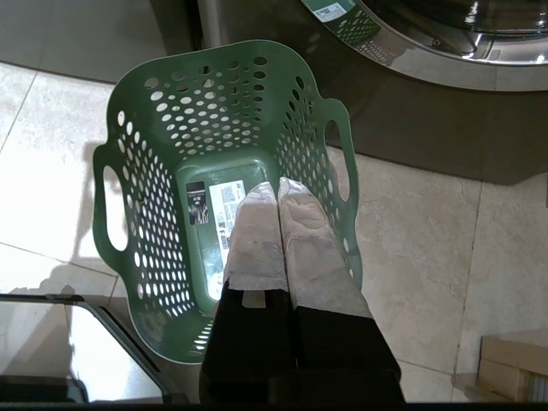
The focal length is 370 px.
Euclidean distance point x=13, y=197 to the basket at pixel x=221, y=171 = 0.430 metres
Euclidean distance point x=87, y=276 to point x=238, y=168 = 0.363 metres
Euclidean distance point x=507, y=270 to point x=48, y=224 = 0.907 metres
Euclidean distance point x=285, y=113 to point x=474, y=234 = 0.455 metres
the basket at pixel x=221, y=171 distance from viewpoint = 0.746 metres
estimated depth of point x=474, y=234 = 0.754 metres
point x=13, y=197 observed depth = 0.710 metres
